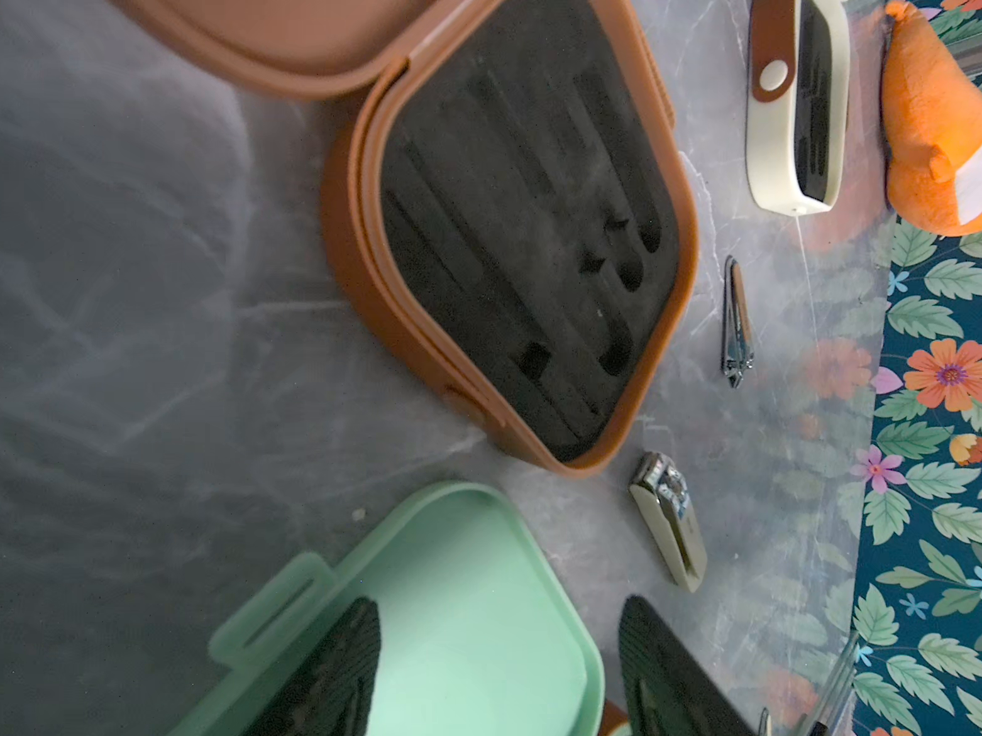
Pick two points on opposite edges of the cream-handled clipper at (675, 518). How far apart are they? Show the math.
Physical size ≈ 1.9 cm
Edges: (651, 531), (693, 510)
Size in pixels = √((693 − 651)² + (531 − 510)²) = 47 px
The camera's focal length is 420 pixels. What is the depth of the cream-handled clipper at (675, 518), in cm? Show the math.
Depth = focal length × physical size ÷ size in pixels = 420 × 1.9 ÷ 47 = 17.0 cm
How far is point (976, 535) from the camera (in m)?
0.524
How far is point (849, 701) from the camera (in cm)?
58.1
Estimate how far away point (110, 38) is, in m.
0.064
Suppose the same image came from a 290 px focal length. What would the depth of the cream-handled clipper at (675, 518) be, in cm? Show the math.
Depth = focal length × physical size ÷ size in pixels = 290 × 1.9 ÷ 47 = 11.7 cm
